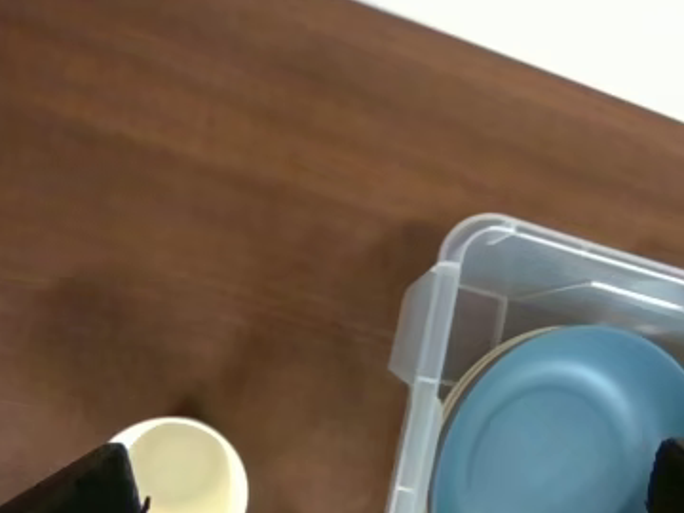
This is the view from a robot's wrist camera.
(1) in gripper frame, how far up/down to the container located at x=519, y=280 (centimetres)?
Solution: Shift 11.3 centimetres down.
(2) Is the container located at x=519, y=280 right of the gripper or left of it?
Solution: Right, no doubt.
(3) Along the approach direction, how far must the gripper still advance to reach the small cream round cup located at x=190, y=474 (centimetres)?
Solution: 20.2 centimetres forward.
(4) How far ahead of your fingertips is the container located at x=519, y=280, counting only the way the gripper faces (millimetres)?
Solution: 273 millimetres in the pointing direction.
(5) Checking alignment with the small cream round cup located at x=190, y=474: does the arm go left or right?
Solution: That's left.
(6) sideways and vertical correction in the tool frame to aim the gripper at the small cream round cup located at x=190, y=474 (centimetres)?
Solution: Move 12.5 centimetres left and 20.8 centimetres down.
